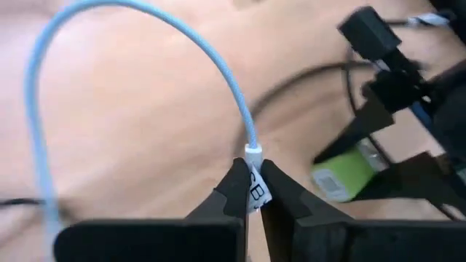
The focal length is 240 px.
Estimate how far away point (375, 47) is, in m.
0.15
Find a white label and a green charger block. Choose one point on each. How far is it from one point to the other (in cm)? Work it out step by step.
White label: at (330, 185), depth ≈ 19.3 cm
Green charger block: at (342, 175), depth ≈ 18.2 cm
Gap in the image plane ≈ 1.2 cm
Depth gap = 19.3 - 18.2 = 1.1 cm
Total distance = sqrt(gap in the image plane^2 + depth gap^2) = sqrt(1.2^2 + 1.1^2) = 1.6 cm
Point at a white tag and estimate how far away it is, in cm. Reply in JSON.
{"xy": [259, 193], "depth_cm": 9.0}
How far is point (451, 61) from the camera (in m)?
0.27
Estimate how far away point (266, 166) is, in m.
0.10
